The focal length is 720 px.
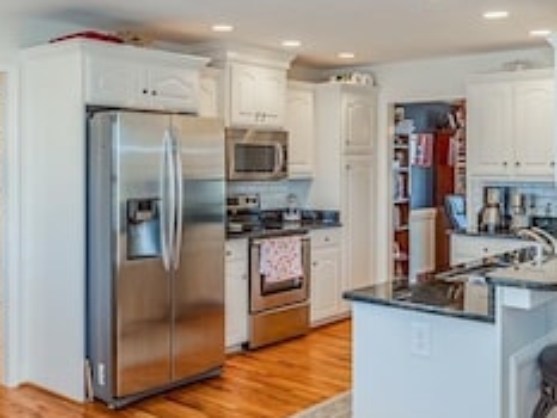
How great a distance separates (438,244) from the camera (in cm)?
743

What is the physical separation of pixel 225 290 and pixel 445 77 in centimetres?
284

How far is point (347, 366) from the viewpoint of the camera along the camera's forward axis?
16.5 ft

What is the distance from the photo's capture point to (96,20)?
4.66m

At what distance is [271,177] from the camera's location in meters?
5.88

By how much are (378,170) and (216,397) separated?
121 inches

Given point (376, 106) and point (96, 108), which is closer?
point (96, 108)

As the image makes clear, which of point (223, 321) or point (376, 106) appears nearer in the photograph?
point (223, 321)

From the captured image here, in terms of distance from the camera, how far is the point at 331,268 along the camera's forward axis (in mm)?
6182

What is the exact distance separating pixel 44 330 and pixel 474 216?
11.7 feet

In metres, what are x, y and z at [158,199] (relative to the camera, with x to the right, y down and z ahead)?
(-0.71, -0.06, 4.34)

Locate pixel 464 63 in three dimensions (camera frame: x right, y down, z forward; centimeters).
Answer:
(164, -129, 622)

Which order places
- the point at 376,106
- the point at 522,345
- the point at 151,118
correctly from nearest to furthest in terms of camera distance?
the point at 522,345
the point at 151,118
the point at 376,106

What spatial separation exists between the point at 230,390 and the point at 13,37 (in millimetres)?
2589

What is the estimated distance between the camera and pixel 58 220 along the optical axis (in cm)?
443

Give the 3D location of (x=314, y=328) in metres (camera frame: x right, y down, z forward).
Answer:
(0.31, 1.00, 6.10)

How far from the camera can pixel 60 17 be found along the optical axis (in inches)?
182

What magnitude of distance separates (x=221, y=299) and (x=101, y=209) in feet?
3.51

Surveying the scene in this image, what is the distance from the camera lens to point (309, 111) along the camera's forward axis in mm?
6342

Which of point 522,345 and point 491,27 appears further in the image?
point 491,27

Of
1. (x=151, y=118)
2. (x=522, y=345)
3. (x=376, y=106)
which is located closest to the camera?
(x=522, y=345)

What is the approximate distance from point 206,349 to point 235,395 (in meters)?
0.40

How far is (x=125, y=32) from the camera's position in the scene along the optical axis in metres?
4.91
